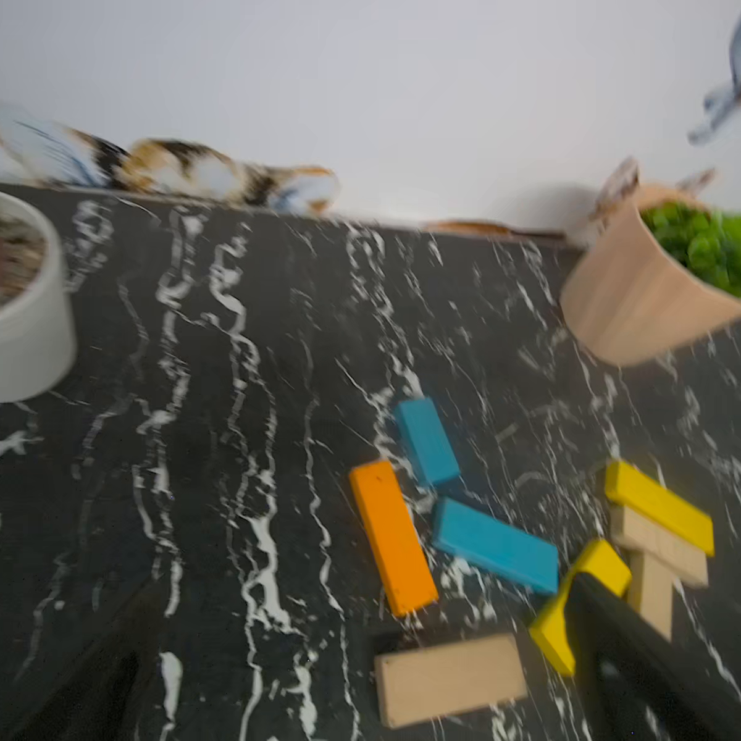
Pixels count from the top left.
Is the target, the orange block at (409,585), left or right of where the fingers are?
right

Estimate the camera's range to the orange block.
~25.9 cm

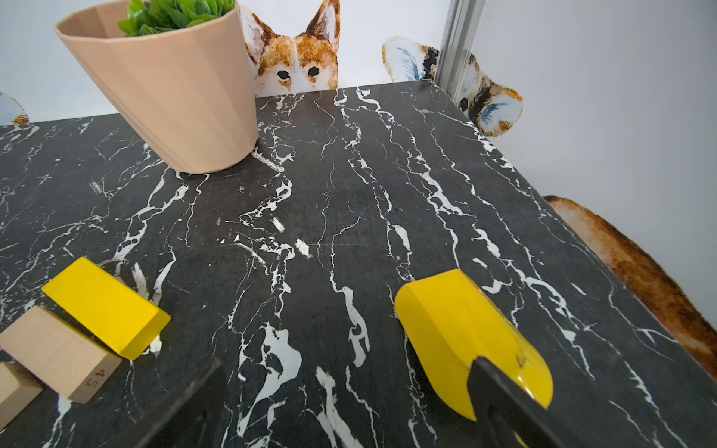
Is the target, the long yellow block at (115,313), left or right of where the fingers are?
left

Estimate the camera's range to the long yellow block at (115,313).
~16.8 cm

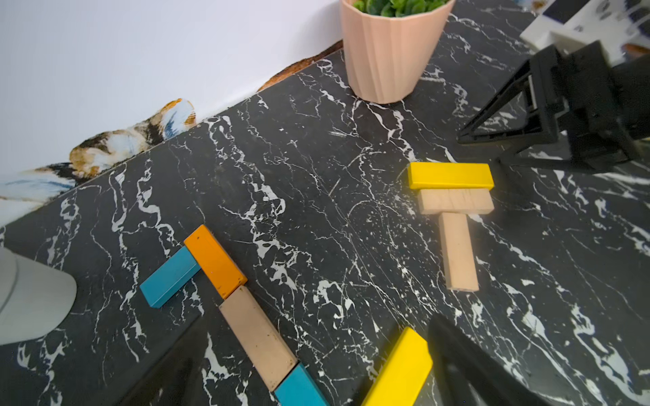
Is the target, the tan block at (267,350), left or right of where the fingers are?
left

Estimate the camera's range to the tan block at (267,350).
~21.3 cm

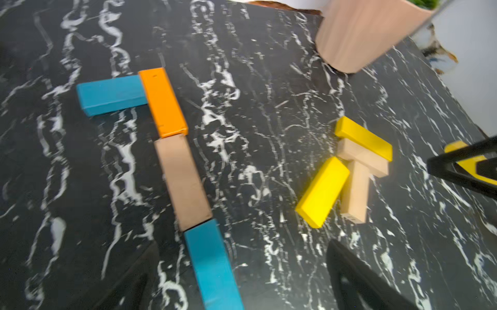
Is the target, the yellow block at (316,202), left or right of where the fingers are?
right

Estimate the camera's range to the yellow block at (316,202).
~20.3 cm

